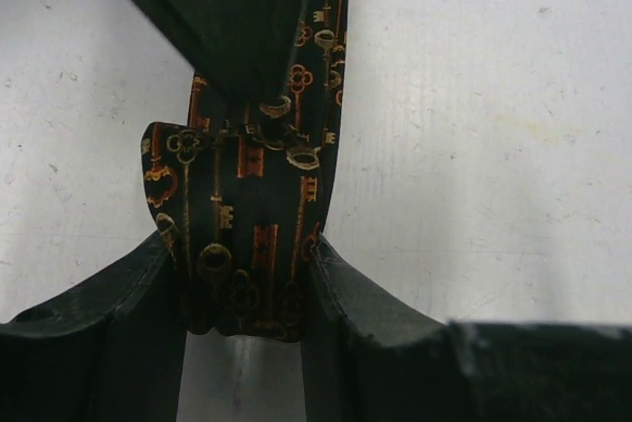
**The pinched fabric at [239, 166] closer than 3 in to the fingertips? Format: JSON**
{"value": true}

